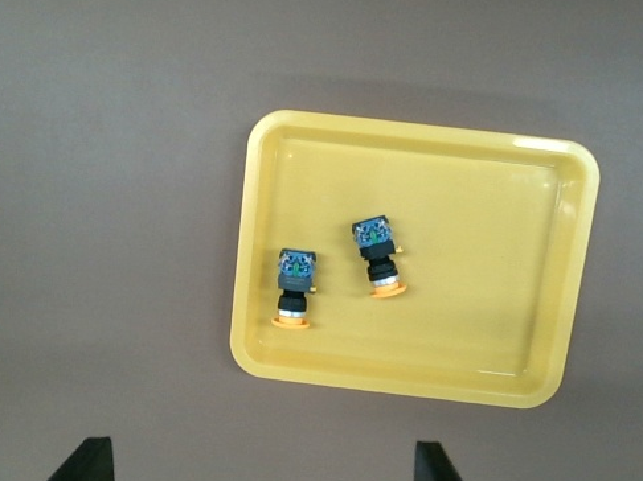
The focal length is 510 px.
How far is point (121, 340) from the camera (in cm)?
55.3
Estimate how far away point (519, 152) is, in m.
0.486
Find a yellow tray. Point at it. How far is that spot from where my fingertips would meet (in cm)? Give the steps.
Where the fingertips would meet: at (269, 453), depth ≈ 16.4 cm
Yellow tray: at (490, 209), depth ≈ 51.2 cm
Forward = object depth - fingertip depth = 51.2 - 16.4 = 34.8 cm
Right of the fingertips ≈ 19.8 cm
Down from the fingertips ≈ -11.8 cm
Distance = √(forward² + right² + down²) = √(34.8² + 19.8² + (-11.8)²) = 41.7 cm
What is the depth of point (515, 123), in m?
0.499
